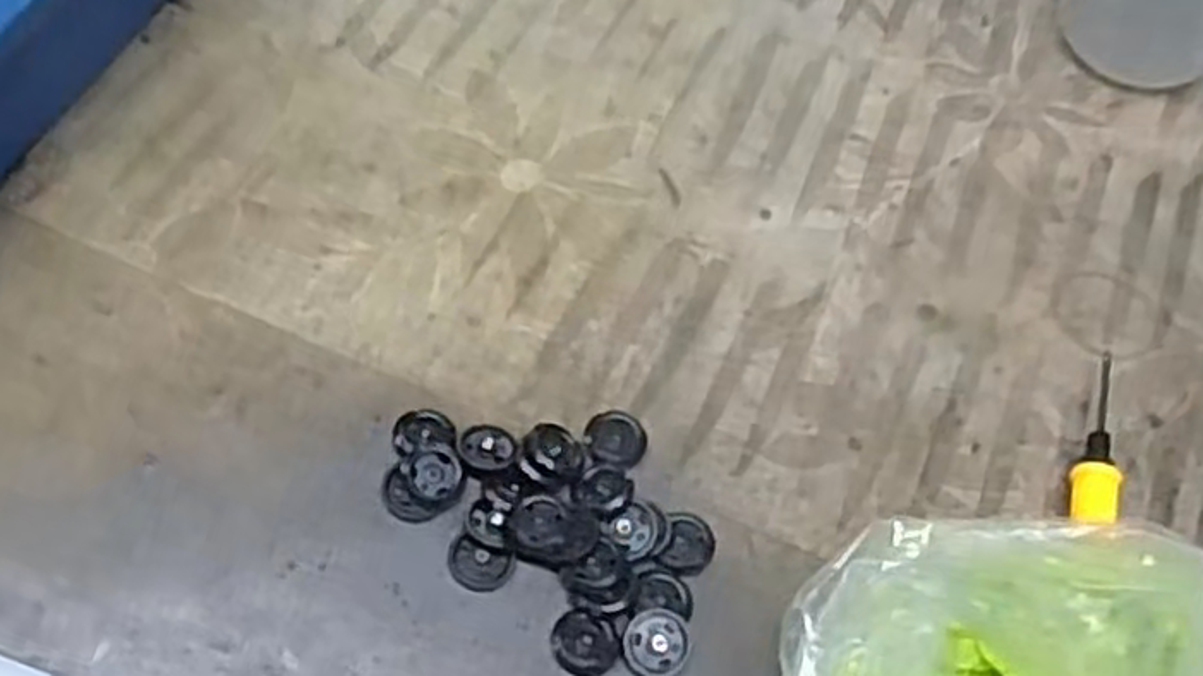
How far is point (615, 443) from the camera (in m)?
0.381
